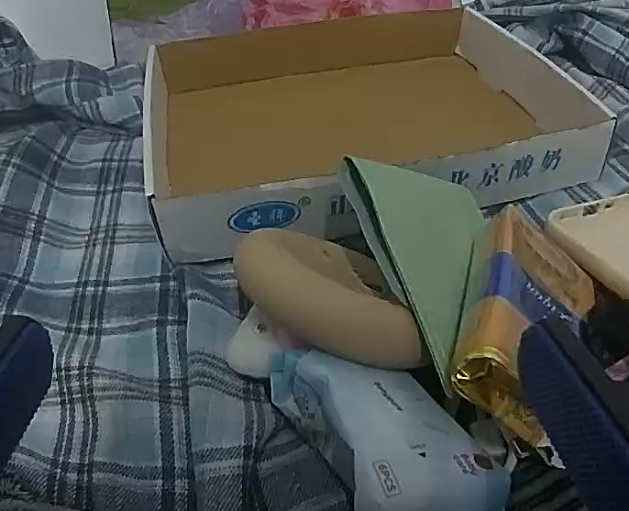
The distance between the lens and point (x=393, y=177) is 23cm.
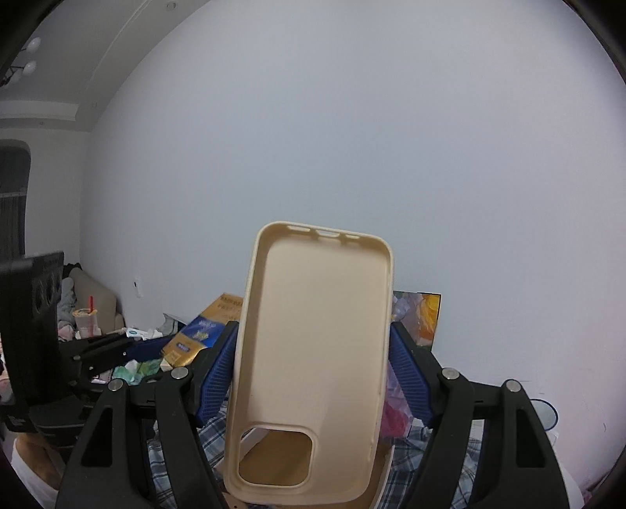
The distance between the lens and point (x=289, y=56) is 51cm.
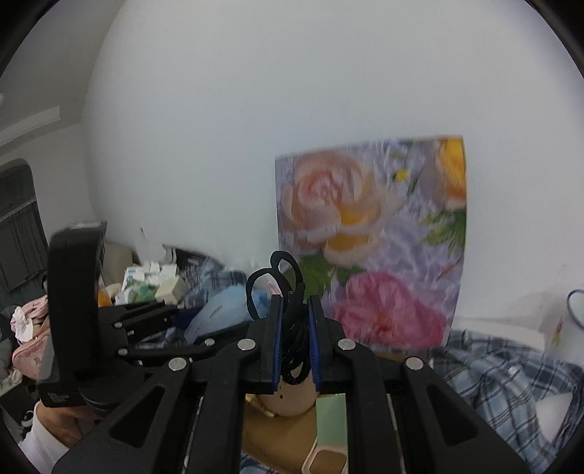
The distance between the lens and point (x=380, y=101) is 25cm.
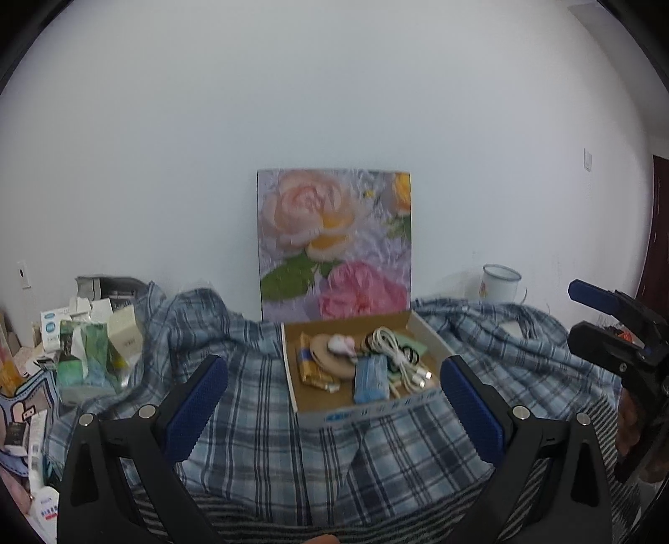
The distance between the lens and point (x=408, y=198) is 48cm.
